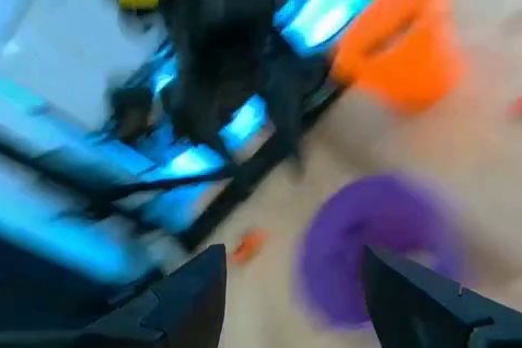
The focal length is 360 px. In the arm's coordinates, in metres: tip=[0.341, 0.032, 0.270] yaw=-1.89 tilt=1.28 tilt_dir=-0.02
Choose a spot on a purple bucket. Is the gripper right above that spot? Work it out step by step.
Purple bucket: at (384, 213)
Spot straight below the gripper: below the picture
Error right in the picture ≈ -0.044 m
Error up in the picture ≈ 0.177 m
Picture right, in the arm's axes = (cos(yaw), sin(yaw)) = (cos(-1.89), sin(-1.89)) = (-0.314, -0.949)
Picture up, in the arm's axes = (-sin(yaw), cos(yaw)) = (0.949, -0.314)
Move = error right · picture right + error up · picture up = -0.044 · (-0.314, -0.949) + 0.177 · (0.949, -0.314) = (0.182, -0.014) m
Target = tip + move = (0.341, 0.032) + (0.182, -0.014) = (0.523, 0.018) m
Length of the move = √(0.182² + (-0.014)²) = 0.183 m
Lined up (within 0.02 m)? 0.183 ≥ 0.02, so no
